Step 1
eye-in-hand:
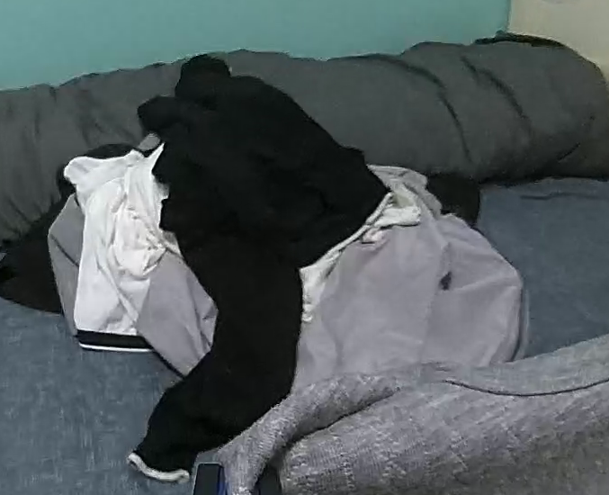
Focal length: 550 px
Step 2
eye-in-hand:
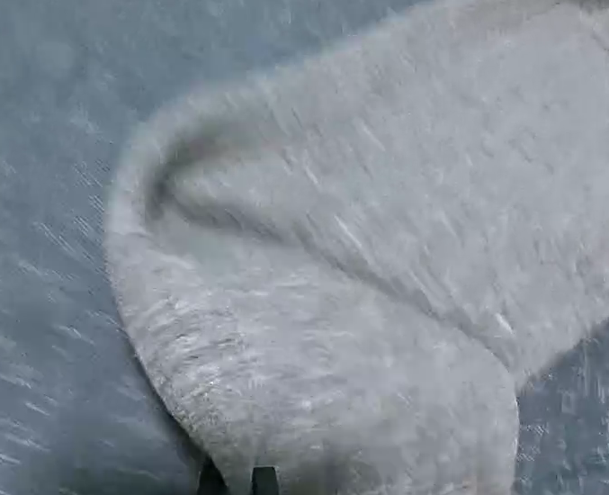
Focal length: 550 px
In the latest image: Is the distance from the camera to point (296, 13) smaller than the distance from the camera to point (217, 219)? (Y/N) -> N.
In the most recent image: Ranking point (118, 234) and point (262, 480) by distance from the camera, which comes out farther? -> Point (118, 234) sits farther back.
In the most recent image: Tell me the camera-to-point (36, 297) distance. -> I'd estimate 16.1 cm.
